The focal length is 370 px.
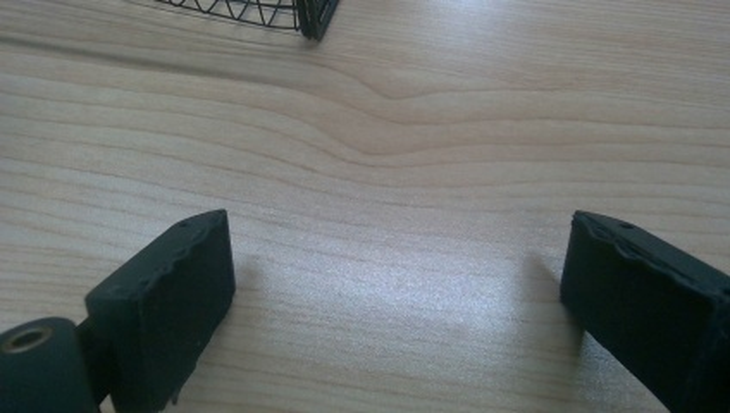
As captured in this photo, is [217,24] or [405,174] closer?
[405,174]

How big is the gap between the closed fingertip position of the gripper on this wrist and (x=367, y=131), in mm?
36

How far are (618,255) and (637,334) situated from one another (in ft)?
0.046

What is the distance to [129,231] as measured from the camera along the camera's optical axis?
107mm

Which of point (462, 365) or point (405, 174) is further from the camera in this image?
point (405, 174)

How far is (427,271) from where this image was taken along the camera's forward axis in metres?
0.101

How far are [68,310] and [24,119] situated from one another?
7.4 centimetres

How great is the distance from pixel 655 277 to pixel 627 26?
0.133 metres

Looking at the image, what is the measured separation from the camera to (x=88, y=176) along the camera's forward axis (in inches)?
4.54

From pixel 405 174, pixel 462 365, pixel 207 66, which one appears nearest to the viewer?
pixel 462 365

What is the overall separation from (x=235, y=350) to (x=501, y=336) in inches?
2.63

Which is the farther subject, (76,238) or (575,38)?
(575,38)

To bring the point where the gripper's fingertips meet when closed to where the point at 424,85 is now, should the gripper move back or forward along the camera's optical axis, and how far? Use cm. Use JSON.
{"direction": "forward", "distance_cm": 2.0}

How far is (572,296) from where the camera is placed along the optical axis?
0.083m

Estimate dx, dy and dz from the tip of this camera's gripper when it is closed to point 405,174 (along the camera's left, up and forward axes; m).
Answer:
(-0.004, 0.018, 0.003)

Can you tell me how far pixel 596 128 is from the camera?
0.405ft

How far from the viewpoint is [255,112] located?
12.7cm

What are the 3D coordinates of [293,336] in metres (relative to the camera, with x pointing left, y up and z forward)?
(0.018, -0.032, 0.094)

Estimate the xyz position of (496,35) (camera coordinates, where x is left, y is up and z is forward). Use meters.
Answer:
(-0.052, 0.067, 0.144)

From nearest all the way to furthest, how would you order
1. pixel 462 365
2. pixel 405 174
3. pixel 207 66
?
pixel 462 365 → pixel 405 174 → pixel 207 66

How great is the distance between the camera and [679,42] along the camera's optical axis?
0.142m

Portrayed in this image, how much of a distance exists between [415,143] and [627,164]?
67 mm

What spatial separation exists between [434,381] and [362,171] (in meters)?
0.062

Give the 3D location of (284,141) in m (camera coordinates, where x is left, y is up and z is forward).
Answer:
(0.025, 0.021, 0.121)

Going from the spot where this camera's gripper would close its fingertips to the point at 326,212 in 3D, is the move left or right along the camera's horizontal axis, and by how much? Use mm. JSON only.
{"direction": "left", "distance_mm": 20}

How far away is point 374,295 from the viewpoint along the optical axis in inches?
3.88

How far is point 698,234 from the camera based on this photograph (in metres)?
0.106
